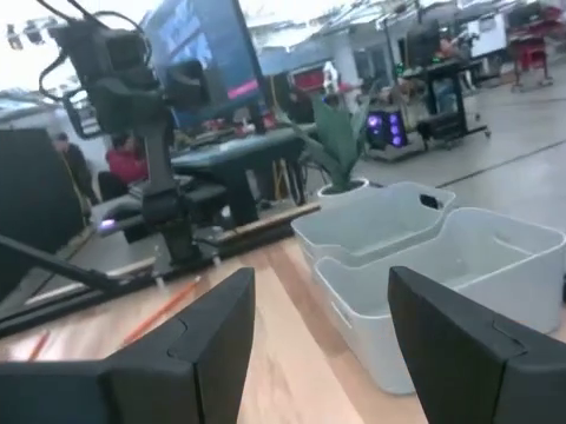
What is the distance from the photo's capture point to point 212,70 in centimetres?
116.2

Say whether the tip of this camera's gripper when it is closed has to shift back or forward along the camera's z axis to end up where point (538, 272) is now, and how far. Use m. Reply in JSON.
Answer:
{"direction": "forward", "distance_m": 0.194}

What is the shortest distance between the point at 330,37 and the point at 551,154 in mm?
2819

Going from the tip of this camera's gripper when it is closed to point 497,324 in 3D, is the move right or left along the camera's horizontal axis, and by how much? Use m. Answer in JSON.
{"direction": "right", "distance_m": 0.028}

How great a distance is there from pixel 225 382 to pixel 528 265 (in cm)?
30.3

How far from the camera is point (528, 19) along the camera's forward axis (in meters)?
4.971

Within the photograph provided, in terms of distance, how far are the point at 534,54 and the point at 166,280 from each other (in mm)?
6288

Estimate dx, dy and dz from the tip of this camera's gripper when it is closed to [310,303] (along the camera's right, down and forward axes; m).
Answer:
(0.024, 0.098, 0.380)

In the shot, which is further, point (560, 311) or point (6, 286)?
point (6, 286)

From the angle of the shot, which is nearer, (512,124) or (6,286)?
(6,286)

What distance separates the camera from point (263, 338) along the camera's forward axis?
0.443m

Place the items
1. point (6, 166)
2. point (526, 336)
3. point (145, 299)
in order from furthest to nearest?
point (6, 166) > point (145, 299) > point (526, 336)

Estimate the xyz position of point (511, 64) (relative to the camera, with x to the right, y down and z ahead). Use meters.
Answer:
(3.033, -1.967, 5.038)

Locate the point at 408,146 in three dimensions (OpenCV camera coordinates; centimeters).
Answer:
(161.6, -84.1, 491.5)

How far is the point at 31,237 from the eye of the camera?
12.331 ft

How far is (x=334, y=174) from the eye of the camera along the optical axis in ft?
2.235

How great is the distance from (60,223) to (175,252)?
4.004m

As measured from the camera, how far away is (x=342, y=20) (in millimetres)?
4737

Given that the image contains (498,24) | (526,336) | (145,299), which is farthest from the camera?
(498,24)

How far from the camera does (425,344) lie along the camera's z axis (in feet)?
0.273

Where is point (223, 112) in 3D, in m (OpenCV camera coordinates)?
(-0.188, -0.315, 1.213)

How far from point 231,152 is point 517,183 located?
2.803m

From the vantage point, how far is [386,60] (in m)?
4.897

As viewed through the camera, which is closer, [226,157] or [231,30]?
[231,30]

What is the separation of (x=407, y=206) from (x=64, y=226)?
436.1 cm

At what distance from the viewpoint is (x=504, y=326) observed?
0.224 ft

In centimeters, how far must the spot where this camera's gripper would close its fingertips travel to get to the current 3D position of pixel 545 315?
30.5
